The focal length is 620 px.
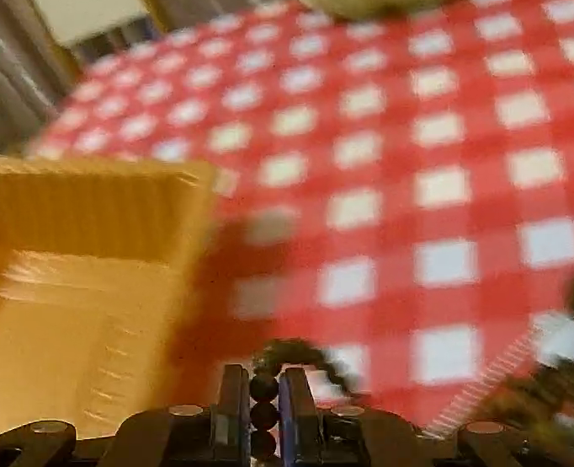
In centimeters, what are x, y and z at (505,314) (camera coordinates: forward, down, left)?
(28.1, 3.7, -10.2)

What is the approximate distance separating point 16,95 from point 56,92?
0.201 m

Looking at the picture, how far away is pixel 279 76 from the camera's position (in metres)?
0.532

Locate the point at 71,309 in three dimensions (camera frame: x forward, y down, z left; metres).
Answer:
(0.392, 0.050, 0.140)

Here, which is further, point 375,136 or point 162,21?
point 162,21

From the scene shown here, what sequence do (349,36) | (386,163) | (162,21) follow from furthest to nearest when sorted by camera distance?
1. (162,21)
2. (349,36)
3. (386,163)

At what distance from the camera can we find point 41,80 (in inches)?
74.28

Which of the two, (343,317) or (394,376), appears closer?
(394,376)

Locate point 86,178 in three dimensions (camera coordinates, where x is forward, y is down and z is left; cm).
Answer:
(38.6, -3.5, 12.7)

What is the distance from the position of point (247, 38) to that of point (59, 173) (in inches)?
11.56

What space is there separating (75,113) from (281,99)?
281 millimetres

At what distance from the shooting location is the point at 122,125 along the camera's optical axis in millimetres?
593

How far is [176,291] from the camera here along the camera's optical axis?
30.9 cm

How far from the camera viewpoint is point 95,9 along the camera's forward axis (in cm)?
154.7

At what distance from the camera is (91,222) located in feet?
1.333

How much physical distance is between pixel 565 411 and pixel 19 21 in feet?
6.257

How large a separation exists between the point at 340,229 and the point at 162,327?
12.7 centimetres

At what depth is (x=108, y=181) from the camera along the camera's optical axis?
38.5cm

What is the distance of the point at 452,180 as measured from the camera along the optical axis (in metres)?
0.357

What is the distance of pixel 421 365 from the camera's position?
28.3 cm

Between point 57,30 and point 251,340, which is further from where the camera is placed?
point 57,30

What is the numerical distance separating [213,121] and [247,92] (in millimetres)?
41

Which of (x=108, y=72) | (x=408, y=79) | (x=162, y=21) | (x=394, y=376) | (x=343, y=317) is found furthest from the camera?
(x=162, y=21)
